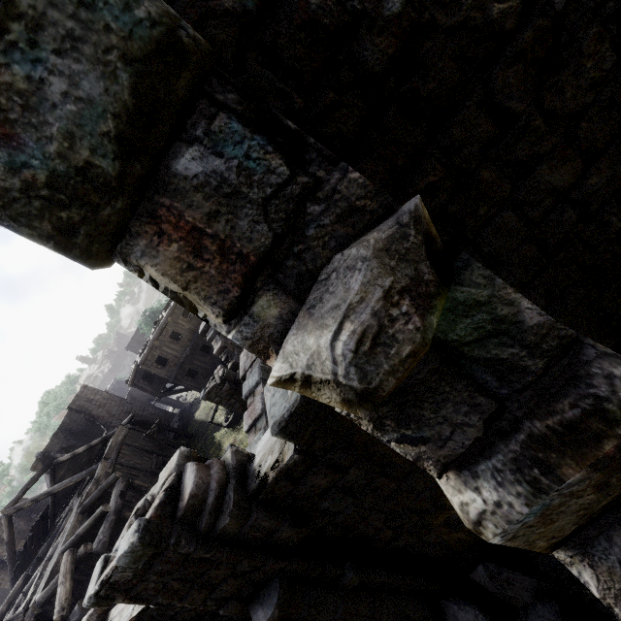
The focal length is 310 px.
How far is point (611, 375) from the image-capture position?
3.31 ft

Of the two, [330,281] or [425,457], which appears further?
[425,457]

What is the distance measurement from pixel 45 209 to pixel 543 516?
1951 millimetres

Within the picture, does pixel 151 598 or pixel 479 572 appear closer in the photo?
pixel 151 598

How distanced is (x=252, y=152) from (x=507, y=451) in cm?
138

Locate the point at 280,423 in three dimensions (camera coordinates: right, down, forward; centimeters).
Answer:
(-32, 123, 338)

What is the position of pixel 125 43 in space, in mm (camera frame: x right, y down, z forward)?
(-509, -736, 854)

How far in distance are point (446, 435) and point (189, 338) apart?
28.4m

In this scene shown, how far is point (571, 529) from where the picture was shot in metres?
1.18

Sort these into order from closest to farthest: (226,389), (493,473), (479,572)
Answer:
(493,473) < (479,572) < (226,389)

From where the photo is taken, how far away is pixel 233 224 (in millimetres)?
1059

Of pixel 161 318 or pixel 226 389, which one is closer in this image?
pixel 226 389

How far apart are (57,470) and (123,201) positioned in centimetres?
3153

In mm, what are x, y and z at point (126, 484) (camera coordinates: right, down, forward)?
(-9424, 8927, 15914)

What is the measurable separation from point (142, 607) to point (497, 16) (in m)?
7.94

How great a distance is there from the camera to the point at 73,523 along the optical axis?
15055mm

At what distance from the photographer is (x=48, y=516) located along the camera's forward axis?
918 inches

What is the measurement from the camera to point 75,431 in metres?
34.1

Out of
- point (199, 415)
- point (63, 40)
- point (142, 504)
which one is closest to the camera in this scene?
point (63, 40)

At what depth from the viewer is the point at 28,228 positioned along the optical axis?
0.99 m

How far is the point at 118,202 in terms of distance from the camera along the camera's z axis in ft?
3.31

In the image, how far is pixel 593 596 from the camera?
4656 millimetres

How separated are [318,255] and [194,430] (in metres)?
33.3
